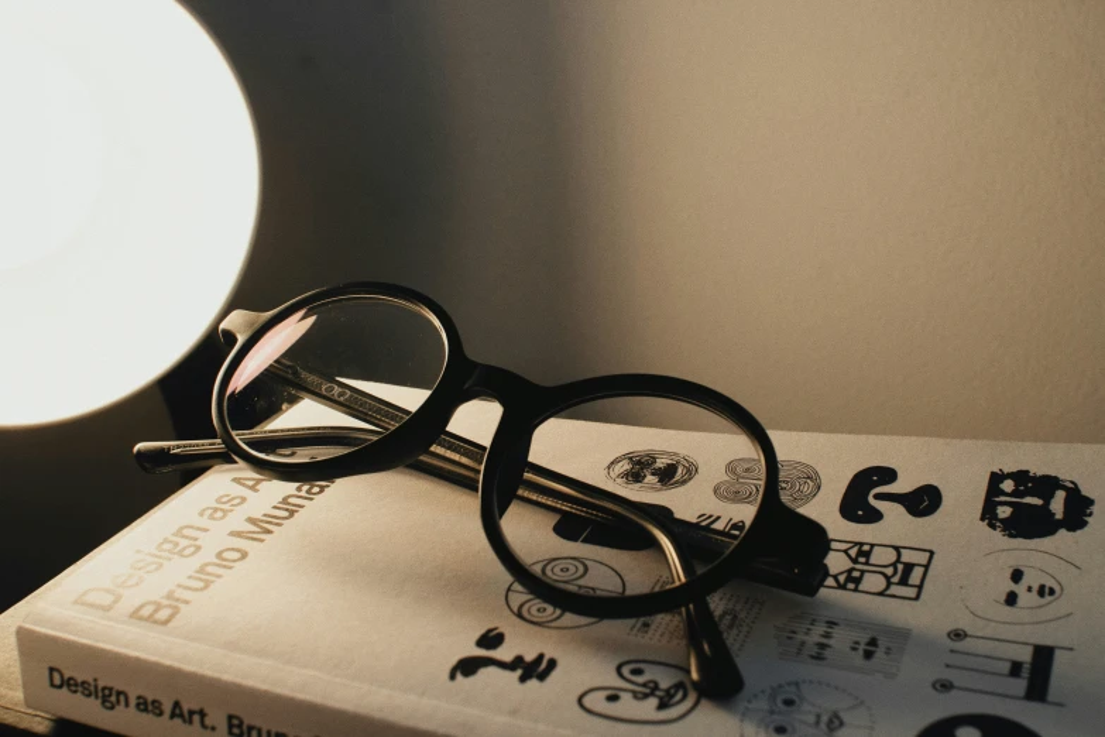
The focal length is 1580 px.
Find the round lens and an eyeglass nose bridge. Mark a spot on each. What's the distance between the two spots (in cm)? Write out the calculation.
Round lens: pixel (634, 473), depth ≈ 32.7 cm
Eyeglass nose bridge: pixel (505, 388), depth ≈ 29.3 cm
Gap in the image plane ≈ 3.1 cm
Depth gap = 32.7 − 29.3 = 3.4 cm
Straight-line distance = √(gap in the image plane² + depth gap²) = √(3.1² + 3.4²) = 4.6 cm
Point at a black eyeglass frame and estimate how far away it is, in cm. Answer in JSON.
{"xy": [512, 452], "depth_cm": 29.1}
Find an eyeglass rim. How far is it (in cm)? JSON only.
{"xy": [387, 442], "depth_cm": 28.5}
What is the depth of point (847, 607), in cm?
27.5
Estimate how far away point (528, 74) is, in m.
0.392
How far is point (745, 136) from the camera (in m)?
0.376
